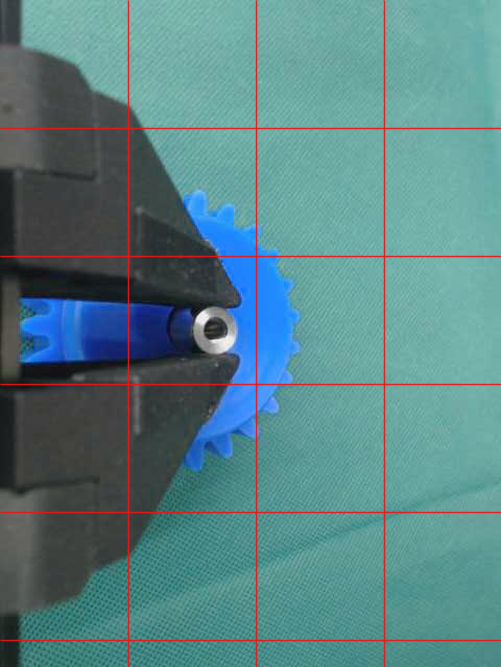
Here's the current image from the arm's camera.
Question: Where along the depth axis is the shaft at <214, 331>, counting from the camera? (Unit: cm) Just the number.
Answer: 14.7

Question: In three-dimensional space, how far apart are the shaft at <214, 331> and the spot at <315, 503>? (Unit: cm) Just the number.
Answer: 11.3

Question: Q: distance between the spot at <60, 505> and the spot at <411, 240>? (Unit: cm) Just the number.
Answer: 20.5

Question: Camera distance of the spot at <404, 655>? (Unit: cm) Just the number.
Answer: 25.1

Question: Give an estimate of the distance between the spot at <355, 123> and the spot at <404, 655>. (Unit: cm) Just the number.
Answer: 19.7

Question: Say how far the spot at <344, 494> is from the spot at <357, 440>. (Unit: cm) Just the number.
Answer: 2.0

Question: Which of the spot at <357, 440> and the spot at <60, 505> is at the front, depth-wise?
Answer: spot at <60, 505>

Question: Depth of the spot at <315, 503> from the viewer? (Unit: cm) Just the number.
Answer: 23.7

